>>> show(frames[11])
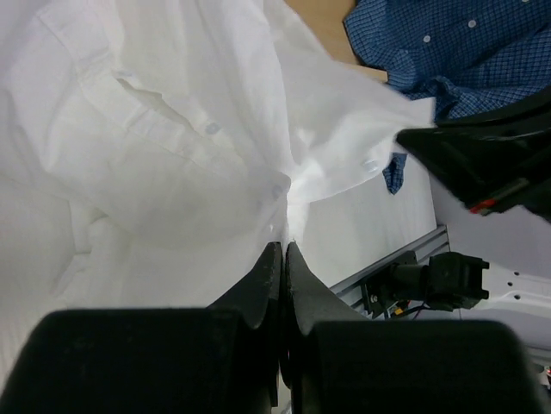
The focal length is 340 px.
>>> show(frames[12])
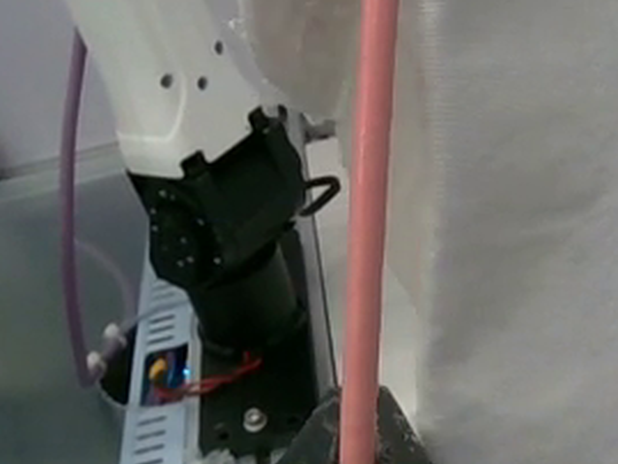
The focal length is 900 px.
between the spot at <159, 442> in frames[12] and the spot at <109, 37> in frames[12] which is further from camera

The spot at <159, 442> in frames[12]

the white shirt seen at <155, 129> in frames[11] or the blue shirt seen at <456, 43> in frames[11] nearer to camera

The white shirt

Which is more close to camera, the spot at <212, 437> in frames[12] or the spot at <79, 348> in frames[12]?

The spot at <212, 437> in frames[12]

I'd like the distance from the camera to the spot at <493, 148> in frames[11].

25.7 centimeters

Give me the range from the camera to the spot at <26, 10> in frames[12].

76.7 centimeters

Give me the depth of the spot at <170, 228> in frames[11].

32.9 centimeters

